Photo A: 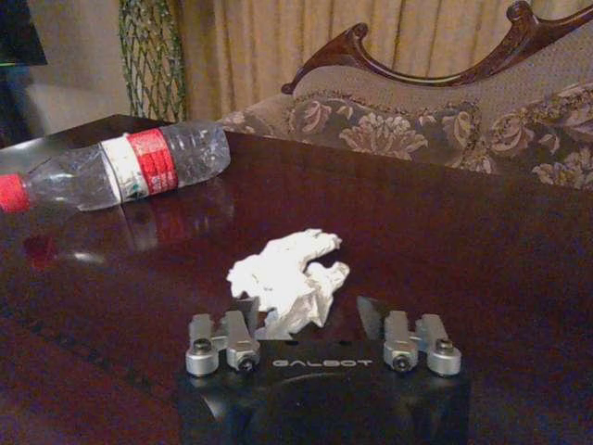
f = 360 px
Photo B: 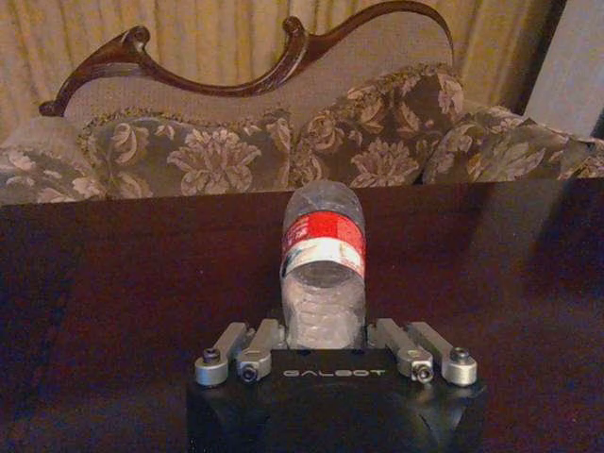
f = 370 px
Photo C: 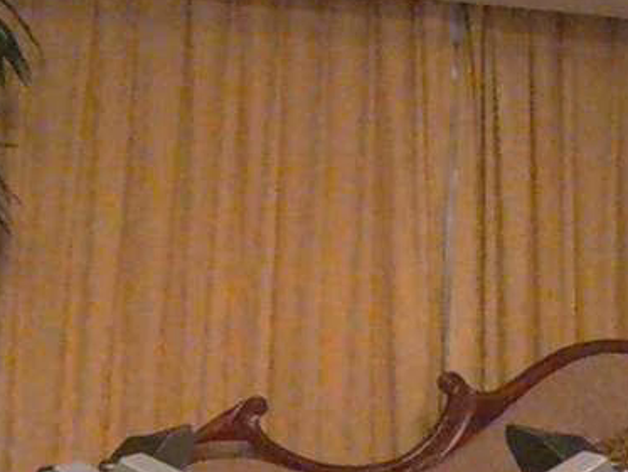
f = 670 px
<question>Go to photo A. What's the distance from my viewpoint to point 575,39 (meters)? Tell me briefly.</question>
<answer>About 1.194 meters from the camera.</answer>
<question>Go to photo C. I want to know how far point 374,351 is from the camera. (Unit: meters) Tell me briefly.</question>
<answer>Estimated at 2.362 meters.</answer>
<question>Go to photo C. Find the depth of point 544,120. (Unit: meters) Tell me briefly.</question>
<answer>Somewhere near 2.578 meters.</answer>
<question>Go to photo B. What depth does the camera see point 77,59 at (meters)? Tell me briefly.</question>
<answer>I'd estimate 1.667 meters.</answer>
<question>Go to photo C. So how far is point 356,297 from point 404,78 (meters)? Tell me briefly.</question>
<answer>Roughly 0.838 meters.</answer>
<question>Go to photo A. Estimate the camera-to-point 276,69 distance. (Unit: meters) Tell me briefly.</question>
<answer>About 2.258 meters.</answer>
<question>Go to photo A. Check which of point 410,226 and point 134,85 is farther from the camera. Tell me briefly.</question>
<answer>The more distant is point 134,85.</answer>
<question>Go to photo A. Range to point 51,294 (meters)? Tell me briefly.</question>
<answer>0.254 meters, roughly.</answer>
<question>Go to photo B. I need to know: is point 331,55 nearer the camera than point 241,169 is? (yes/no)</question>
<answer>no</answer>
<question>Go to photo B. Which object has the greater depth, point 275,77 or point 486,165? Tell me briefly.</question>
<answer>Point 275,77 sits farther back.</answer>
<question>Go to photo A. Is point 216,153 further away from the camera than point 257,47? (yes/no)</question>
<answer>no</answer>
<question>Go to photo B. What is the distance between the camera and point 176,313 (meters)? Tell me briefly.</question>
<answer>Estimated at 0.248 meters.</answer>
